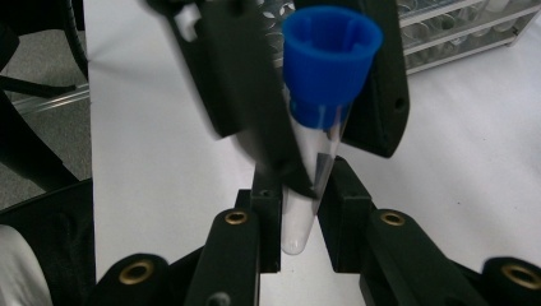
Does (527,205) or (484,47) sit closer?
(527,205)

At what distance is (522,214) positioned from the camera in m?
0.187

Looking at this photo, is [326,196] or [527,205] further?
[527,205]

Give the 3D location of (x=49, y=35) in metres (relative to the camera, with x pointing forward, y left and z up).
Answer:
(1.459, 1.170, 0.632)

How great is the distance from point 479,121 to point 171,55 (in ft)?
0.956

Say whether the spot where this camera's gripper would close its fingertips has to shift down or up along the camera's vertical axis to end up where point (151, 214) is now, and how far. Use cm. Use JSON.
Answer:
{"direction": "down", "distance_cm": 3.9}

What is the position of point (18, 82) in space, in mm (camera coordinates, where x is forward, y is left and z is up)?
(1136, 1037, 297)

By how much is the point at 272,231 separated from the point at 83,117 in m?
1.353

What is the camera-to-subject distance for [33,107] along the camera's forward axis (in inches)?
47.64

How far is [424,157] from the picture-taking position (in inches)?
8.38

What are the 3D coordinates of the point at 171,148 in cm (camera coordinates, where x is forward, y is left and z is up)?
(23.8, 8.4, 0.5)

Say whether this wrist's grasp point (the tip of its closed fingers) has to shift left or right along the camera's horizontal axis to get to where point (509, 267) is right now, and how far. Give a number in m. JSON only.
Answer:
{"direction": "right", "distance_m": 0.037}

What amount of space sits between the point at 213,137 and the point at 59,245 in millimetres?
235

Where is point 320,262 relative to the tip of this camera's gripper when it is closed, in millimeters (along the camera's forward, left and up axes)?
(74, -26, -65)

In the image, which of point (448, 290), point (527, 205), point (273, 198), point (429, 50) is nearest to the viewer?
point (448, 290)

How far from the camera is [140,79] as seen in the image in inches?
10.97

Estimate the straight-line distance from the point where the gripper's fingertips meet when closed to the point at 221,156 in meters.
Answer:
0.128

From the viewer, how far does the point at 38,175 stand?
0.439 metres

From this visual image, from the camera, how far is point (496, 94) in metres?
0.232

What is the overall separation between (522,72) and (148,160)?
33.3 centimetres

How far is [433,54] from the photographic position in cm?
23.6

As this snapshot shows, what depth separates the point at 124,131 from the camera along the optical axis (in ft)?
0.823

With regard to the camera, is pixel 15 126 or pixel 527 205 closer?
pixel 527 205

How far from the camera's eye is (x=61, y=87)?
4.032 feet

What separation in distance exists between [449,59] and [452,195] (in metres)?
0.125

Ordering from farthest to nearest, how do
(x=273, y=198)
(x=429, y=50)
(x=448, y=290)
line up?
(x=429, y=50) → (x=273, y=198) → (x=448, y=290)

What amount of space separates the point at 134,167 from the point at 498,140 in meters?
0.293
